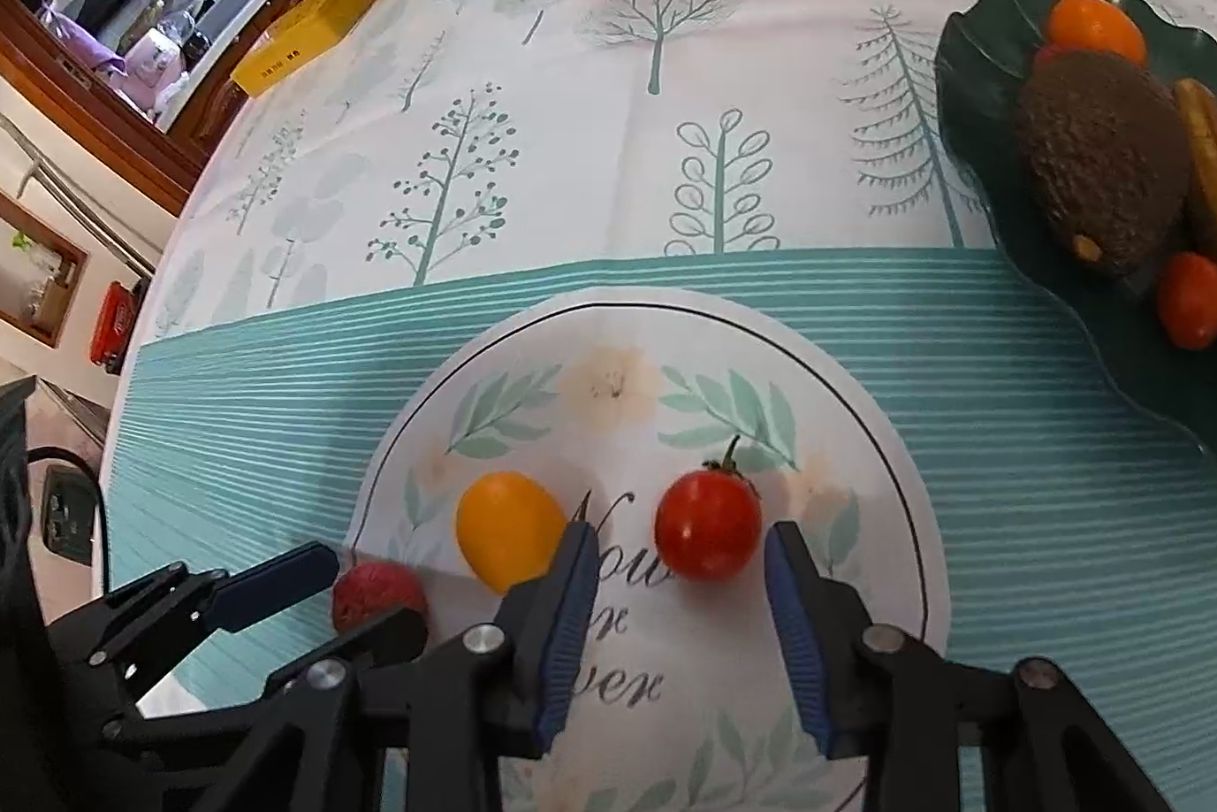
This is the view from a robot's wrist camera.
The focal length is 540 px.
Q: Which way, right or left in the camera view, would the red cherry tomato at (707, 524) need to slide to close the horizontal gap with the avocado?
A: Right
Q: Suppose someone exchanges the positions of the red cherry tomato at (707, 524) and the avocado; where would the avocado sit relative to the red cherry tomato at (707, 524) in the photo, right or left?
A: Left
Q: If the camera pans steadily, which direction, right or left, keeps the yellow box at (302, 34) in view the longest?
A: Left
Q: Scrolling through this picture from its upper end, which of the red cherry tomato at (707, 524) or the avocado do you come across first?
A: The avocado
